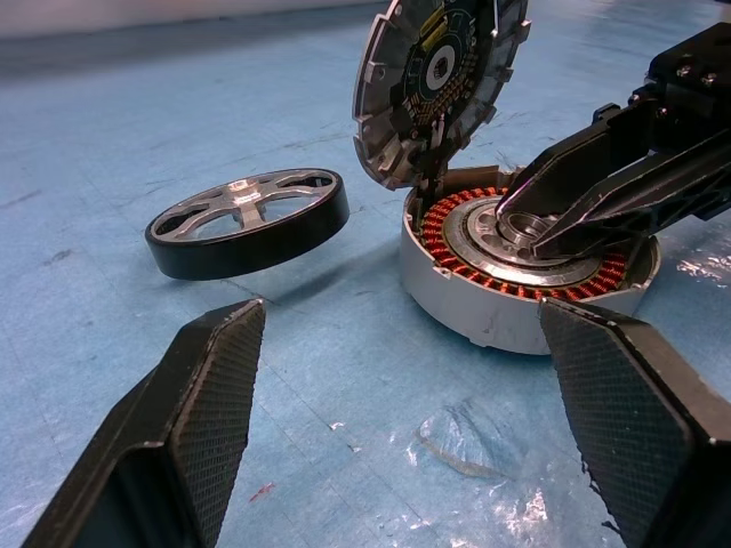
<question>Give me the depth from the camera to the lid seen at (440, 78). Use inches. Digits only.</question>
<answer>6.5</answer>
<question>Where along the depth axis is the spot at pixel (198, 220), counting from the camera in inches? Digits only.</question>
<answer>6.8</answer>
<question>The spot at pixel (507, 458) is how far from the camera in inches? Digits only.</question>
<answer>5.2</answer>
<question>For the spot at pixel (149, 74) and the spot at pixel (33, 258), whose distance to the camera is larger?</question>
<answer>spot at pixel (149, 74)</answer>
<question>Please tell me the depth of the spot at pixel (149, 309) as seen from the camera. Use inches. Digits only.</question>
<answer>6.9</answer>
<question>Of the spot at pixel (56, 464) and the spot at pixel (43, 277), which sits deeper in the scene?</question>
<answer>spot at pixel (43, 277)</answer>
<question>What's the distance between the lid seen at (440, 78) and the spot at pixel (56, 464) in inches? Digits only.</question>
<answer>6.9</answer>
